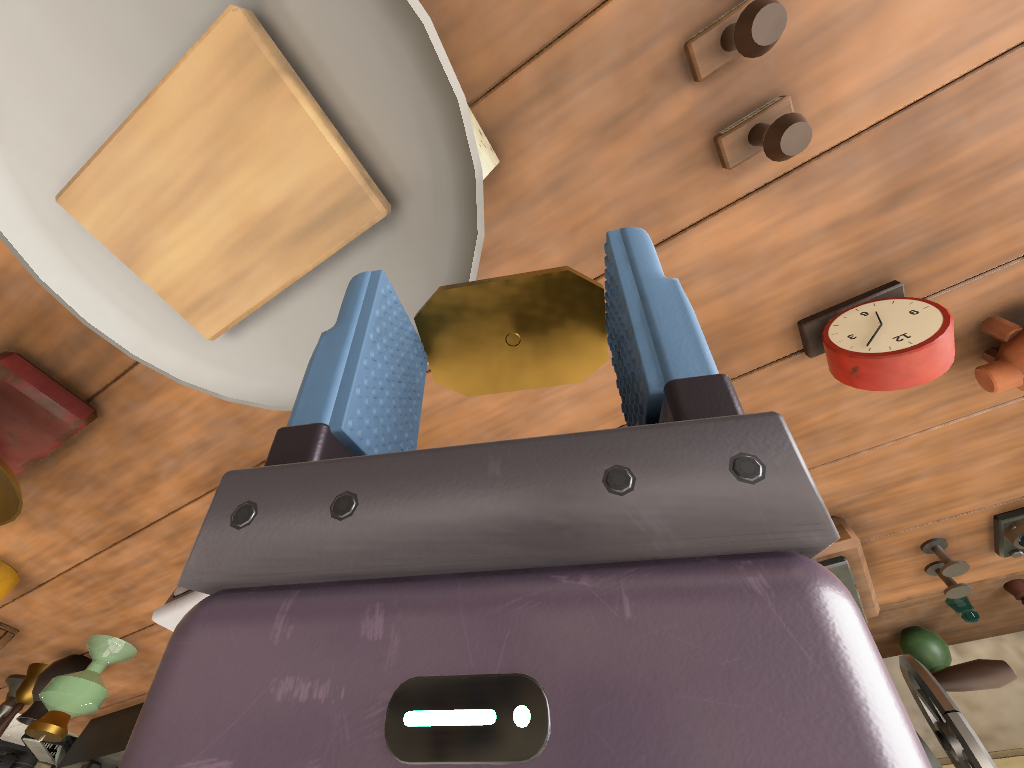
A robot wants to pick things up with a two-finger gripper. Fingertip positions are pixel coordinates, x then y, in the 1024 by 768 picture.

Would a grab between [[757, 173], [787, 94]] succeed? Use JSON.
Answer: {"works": true}

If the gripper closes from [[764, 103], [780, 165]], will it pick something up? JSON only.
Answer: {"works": true}

